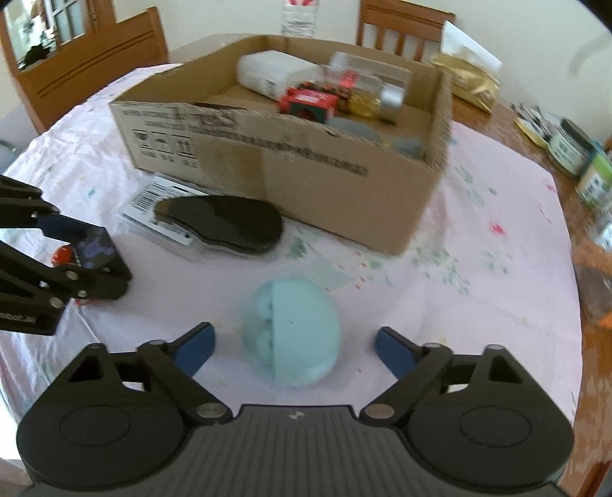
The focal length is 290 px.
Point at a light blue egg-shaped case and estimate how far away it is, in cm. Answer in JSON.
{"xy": [293, 337], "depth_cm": 13.3}
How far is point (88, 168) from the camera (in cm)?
23.8
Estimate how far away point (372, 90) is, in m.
0.230
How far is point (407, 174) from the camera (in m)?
0.126
